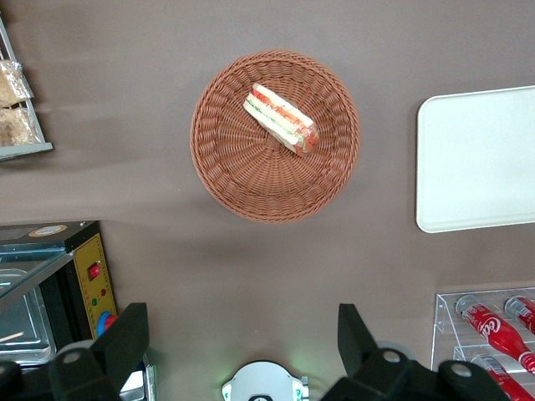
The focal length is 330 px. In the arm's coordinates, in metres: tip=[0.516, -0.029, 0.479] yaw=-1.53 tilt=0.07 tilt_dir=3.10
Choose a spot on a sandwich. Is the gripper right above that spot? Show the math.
Sandwich: at (281, 119)
Where the gripper would land: (263, 174)
Offset right in the image ≈ 0.030 m
Offset up in the image ≈ 0.101 m
Image right, in the arm's axes = (cos(yaw), sin(yaw)) = (cos(-1.53), sin(-1.53)) = (0.041, -0.999)
Image up, in the arm's axes = (-sin(yaw), cos(yaw)) = (0.999, 0.041)
Move = offset right × image right + offset up × image up = 0.030 × (0.041, -0.999) + 0.101 × (0.999, 0.041) = (0.102, -0.026) m
New position = tip + move = (0.516, -0.029) + (0.102, -0.026) = (0.618, -0.055) m
Distance to move = √(0.102² + (-0.026)²) = 0.105 m
Lined up (within 0.02 m)? 0.105 ≥ 0.02, so no
